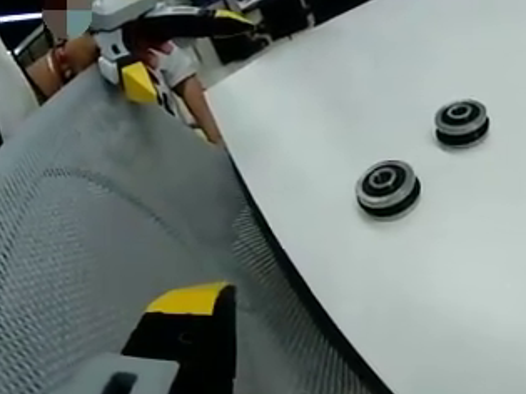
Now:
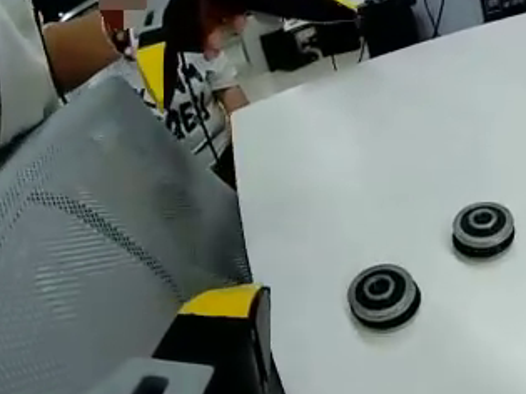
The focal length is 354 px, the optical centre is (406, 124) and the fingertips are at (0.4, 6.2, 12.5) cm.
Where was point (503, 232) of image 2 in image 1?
[478, 120]
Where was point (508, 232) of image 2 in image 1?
[483, 120]
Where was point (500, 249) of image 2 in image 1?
[477, 136]
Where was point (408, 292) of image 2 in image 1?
[408, 179]
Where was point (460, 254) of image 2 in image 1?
[443, 145]
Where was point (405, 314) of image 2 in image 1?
[408, 199]
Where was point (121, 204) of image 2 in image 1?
[126, 173]
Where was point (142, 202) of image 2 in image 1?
[143, 171]
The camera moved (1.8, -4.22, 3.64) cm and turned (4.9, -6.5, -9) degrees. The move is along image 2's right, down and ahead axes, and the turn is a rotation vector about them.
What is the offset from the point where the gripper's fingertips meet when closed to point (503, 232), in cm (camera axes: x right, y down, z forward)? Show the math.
In image 1: (478, 120)
Lens distortion: too large to triangulate
Depth by eye ≈ 21.8 cm
Right of the camera ≈ 6.4 cm
Down from the camera ≈ 7.1 cm
Offset = (right, down, depth) - fingertips = (6.4, 7.1, 21.8) - (0.4, 6.2, 12.5) = (6.0, 0.9, 9.3) cm
Is that point where the fingertips would close? no
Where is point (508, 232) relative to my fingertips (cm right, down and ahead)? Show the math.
In image 1: (483, 120)
Lens distortion: too large to triangulate
Depth by eye ≈ 21.8 cm
Right of the camera ≈ 6.7 cm
Down from the camera ≈ 7.2 cm
Offset = (right, down, depth) - fingertips = (6.7, 7.2, 21.8) - (0.4, 6.2, 12.5) = (6.3, 1.0, 9.3) cm
Is that point where the fingertips would close? no
